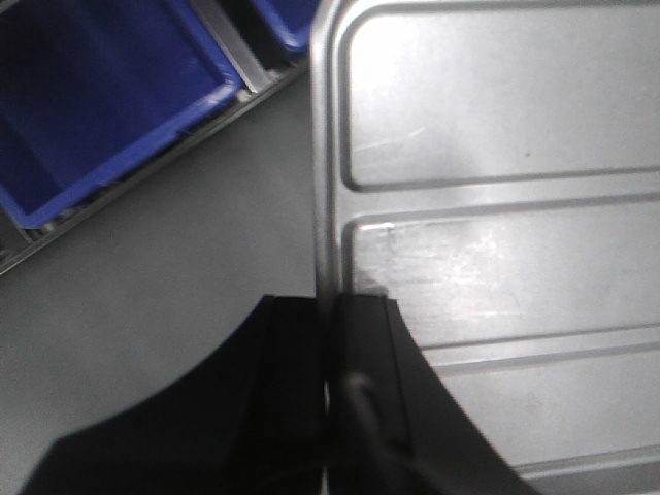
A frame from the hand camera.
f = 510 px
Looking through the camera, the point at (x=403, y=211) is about 117 millimeters away.
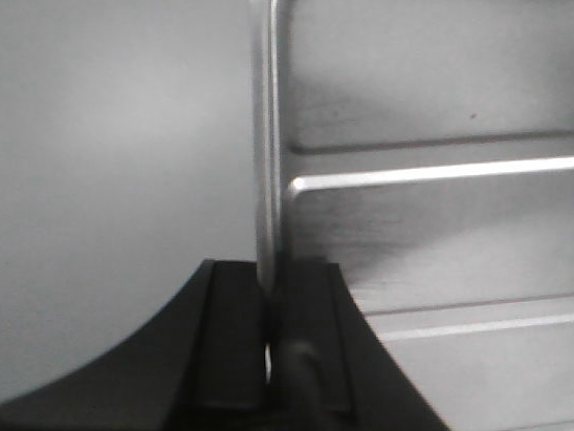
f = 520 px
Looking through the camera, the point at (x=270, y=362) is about 92 millimeters away.
